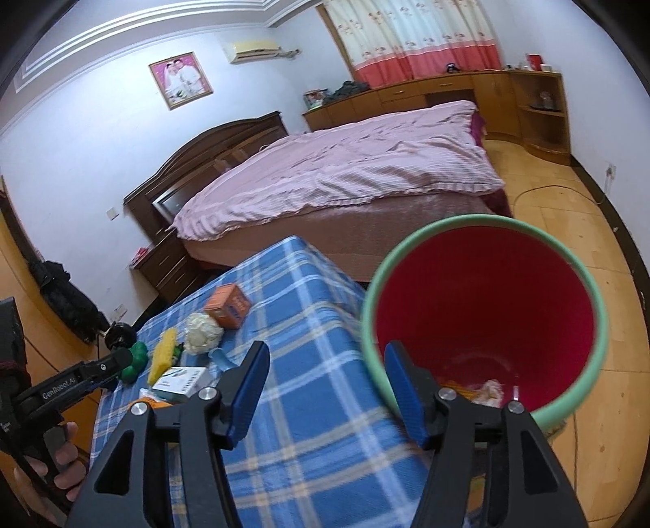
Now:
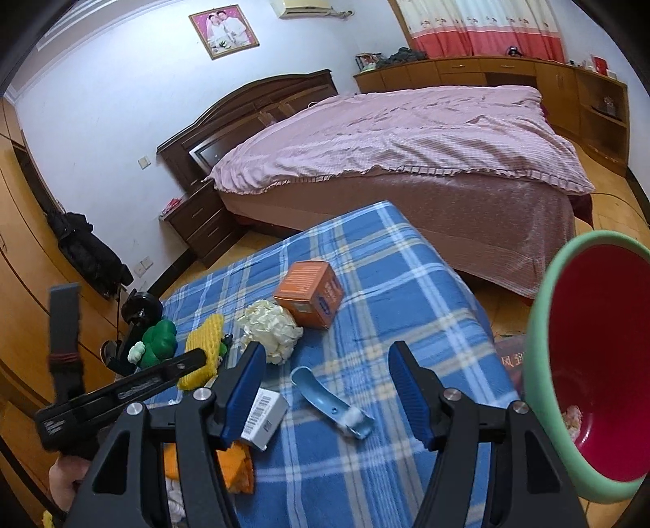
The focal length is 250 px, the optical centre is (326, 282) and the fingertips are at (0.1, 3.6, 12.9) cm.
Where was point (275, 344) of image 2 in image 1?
[204, 337]
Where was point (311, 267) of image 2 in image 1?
[226, 288]
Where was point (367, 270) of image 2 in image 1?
[268, 287]
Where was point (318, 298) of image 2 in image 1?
[228, 307]
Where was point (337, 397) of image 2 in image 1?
[238, 366]
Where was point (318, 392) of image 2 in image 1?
[228, 365]
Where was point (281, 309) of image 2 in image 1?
[208, 316]
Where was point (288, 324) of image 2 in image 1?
[211, 325]
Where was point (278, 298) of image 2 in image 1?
[205, 309]
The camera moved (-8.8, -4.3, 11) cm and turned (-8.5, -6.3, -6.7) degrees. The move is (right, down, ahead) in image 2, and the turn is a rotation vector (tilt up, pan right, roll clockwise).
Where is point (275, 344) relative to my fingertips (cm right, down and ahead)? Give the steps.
Match in image 1: (204, 337)
Lens distortion: too large to triangulate
Estimated depth ≈ 20.6 cm
Right of the camera = (x - centre x) * depth / focal length = (275 - 326) * 20.6 / 250 = -4.2 cm
Down from the camera = (y - centre y) * depth / focal length = (344 - 282) * 20.6 / 250 = 5.1 cm
Offset = (right, down, depth) - fingertips = (-4.2, 5.1, 20.6) - (0.1, 3.6, 12.9) = (-4.3, 1.5, 7.7) cm
Would closing now pinch that exact spot? no
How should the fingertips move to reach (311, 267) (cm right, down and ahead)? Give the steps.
Match in image 1: (226, 288)
Lens distortion: too large to triangulate
Estimated depth ≈ 23.8 cm
Right of the camera = (x - centre x) * depth / focal length = (311 - 326) * 23.8 / 250 = -1.4 cm
Down from the camera = (y - centre y) * depth / focal length = (267 - 282) * 23.8 / 250 = -1.4 cm
Offset = (right, down, depth) - fingertips = (-1.4, -1.4, 23.8) - (0.1, 3.6, 12.9) = (-1.5, -5.0, 10.9) cm
Would closing now pinch that exact spot? no
